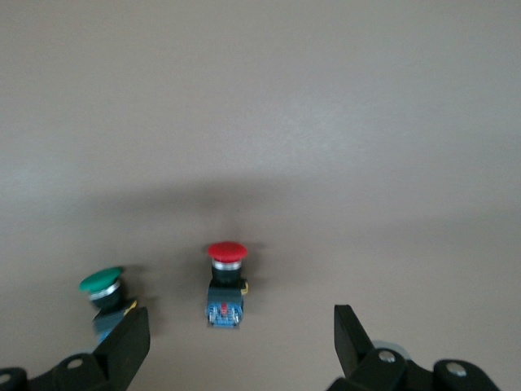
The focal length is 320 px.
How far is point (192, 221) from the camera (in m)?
0.323
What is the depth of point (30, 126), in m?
0.311
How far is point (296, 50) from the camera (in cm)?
30.6
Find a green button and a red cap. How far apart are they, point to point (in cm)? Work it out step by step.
Green button: pixel (98, 281), depth ≈ 30.1 cm
Red cap: pixel (225, 252), depth ≈ 30.5 cm
Gap across the image ≈ 12.4 cm
Depth gap = 30.5 − 30.1 = 0.4 cm
Straight-line distance = √(gap across the image² + depth gap²) = √(12.4² + 0.4²) = 12.4 cm
